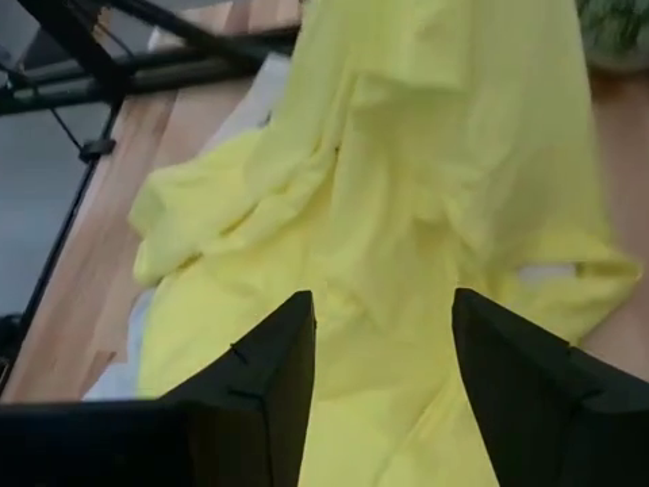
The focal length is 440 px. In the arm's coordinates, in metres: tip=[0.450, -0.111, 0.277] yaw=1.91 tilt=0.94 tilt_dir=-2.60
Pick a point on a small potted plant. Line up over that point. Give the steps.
Small potted plant: pixel (638, 31)
Spot straight below the gripper: (457, 449)
Error right in the image: about 0.198 m
Error up in the image: about 0.303 m
Image right, in the arm's axes = (cos(yaw), sin(yaw)) = (cos(1.91), sin(1.91)) = (-0.333, 0.943)
Image up, in the arm's axes = (-sin(yaw), cos(yaw)) = (-0.943, -0.333)
Move = error right * image right + error up * image up = 0.198 * (-0.333, 0.943) + 0.303 * (-0.943, -0.333) = (-0.352, 0.086) m
New position = tip + move = (0.450, -0.111) + (-0.352, 0.086) = (0.098, -0.025) m
Length of the move = sqrt((-0.352)^2 + 0.086^2) = 0.362 m
Lined up already (within 0.02 m)? 0.362 >= 0.02, so no
